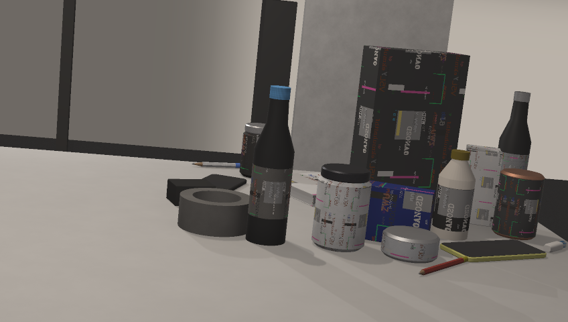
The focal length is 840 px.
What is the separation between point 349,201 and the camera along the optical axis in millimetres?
1227

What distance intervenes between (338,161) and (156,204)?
1.57m

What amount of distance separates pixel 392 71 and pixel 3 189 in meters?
0.68

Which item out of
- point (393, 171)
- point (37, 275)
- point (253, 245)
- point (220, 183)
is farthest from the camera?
point (220, 183)

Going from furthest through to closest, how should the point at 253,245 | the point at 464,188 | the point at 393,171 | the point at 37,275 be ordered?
1. the point at 393,171
2. the point at 464,188
3. the point at 253,245
4. the point at 37,275

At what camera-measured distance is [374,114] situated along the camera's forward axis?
141.6 centimetres

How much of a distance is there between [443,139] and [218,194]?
424 mm

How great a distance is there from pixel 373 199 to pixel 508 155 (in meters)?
0.42

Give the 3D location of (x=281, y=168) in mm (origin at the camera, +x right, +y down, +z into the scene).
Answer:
(-3, 10, 1222)

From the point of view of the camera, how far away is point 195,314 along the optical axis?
0.94 metres

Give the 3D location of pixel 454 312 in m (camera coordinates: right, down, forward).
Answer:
(0.210, 0.186, 1.039)

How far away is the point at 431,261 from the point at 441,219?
160mm

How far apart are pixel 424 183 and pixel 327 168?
0.31m

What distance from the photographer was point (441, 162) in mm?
1499

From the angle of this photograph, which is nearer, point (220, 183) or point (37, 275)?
point (37, 275)

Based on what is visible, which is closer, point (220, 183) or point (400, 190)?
point (400, 190)

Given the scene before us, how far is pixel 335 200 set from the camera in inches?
48.35

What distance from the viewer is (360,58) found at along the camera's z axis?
286.6 cm

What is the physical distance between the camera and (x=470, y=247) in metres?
1.32

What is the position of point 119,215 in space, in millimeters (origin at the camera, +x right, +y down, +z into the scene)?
(-257, 85, 1320)

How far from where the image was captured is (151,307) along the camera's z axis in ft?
3.12

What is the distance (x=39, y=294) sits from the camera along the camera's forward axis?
0.95m
